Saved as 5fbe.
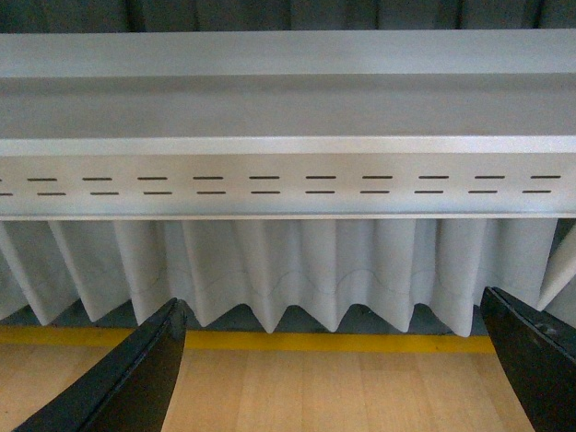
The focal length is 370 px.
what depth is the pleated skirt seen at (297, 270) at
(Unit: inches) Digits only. 29.8
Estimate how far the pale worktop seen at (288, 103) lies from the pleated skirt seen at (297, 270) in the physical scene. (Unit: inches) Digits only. 15.5
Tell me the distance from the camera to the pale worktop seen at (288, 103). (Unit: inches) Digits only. 18.0
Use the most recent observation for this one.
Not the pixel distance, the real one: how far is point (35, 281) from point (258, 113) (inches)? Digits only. 24.7
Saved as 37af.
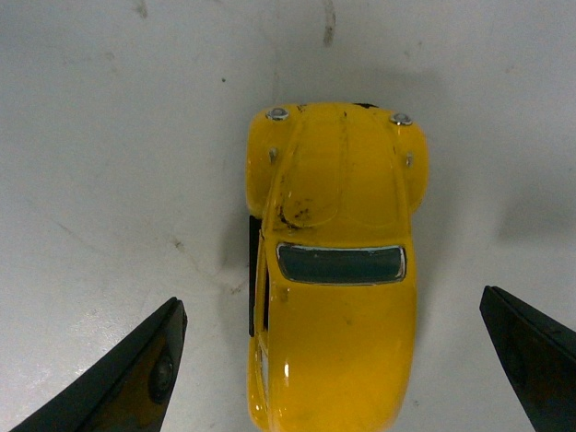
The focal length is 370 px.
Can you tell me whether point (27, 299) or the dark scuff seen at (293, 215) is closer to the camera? dark scuff seen at (293, 215)
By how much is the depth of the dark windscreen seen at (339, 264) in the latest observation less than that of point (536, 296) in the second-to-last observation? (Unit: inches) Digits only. 24.2
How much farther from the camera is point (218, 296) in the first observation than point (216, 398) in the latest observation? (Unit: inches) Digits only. 26.0
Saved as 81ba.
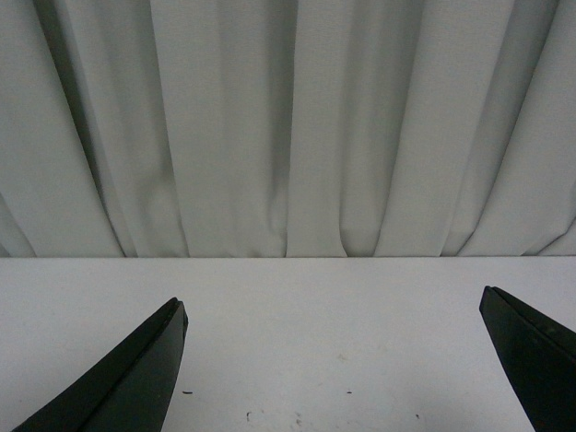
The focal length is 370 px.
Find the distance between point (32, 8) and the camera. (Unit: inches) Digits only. 14.3
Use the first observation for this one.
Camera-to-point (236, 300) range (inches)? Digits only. 31.2
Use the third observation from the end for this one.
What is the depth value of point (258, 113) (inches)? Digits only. 17.3
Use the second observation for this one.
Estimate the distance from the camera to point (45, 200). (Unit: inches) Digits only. 4.1
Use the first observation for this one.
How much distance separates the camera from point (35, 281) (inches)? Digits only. 29.4
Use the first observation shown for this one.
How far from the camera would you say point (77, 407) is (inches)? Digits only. 2.5
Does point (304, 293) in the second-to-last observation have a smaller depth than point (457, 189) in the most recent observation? yes
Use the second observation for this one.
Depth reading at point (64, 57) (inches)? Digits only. 3.9
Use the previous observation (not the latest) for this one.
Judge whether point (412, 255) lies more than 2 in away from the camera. yes
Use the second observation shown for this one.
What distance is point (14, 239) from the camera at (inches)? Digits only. 4.1
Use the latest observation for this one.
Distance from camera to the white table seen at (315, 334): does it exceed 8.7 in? yes
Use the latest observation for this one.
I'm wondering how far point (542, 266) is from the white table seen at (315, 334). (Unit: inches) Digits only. 13.9
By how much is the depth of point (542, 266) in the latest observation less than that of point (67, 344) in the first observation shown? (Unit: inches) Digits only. 11.9
